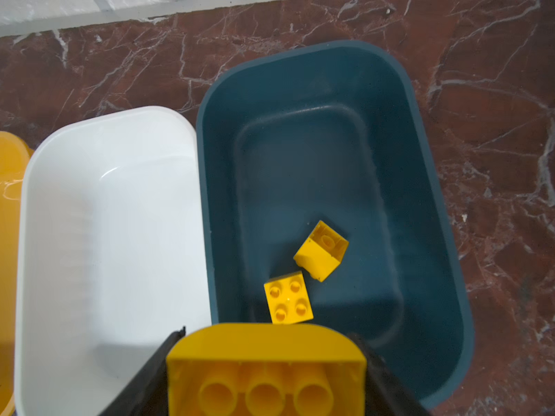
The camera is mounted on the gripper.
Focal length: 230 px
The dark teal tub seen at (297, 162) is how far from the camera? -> 23.8 centimeters or so.
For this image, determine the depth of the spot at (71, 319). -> I'd say 20.8 centimeters.
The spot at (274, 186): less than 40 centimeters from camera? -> Yep.
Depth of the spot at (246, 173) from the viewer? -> Somewhere near 23.8 centimeters.
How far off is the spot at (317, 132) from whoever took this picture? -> I'd estimate 24.1 centimeters.
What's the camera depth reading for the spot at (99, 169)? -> It's 24.2 centimeters away.
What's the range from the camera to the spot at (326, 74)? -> It's 20.8 centimeters away.
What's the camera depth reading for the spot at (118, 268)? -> About 23.7 centimeters.
